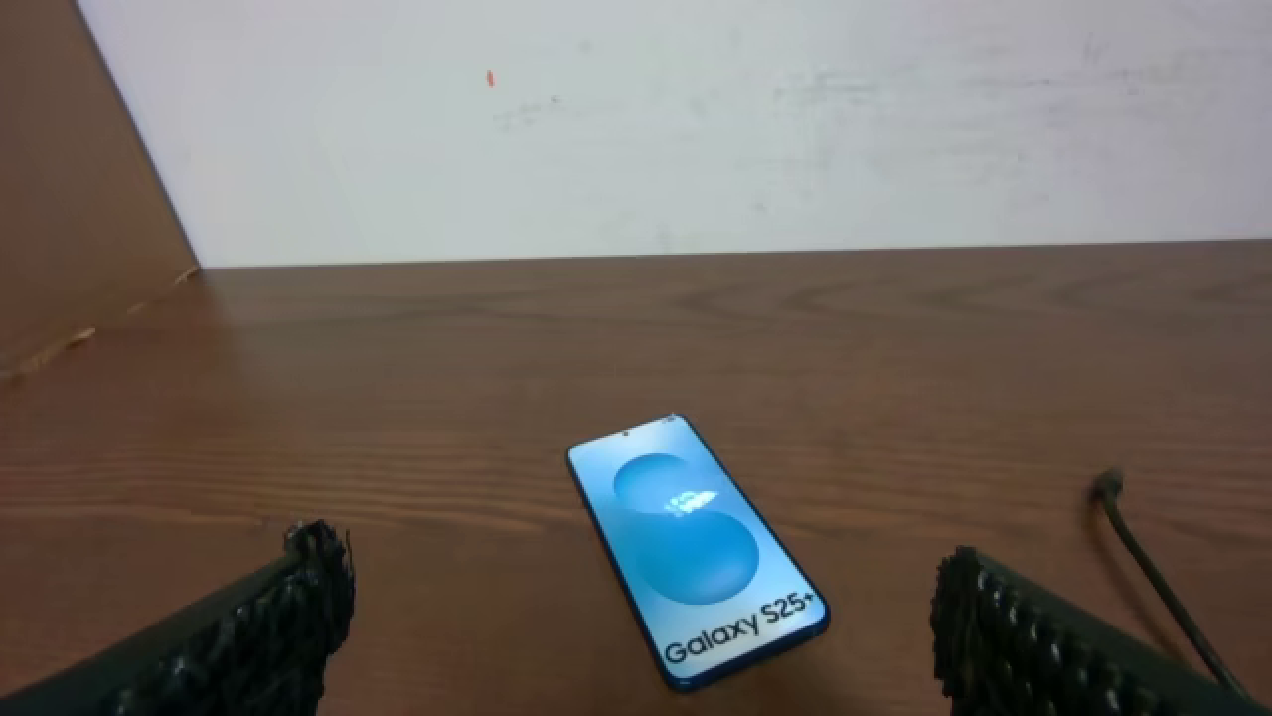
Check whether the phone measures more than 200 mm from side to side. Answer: No
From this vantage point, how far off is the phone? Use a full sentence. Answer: The range from the camera to the phone is 277 mm.
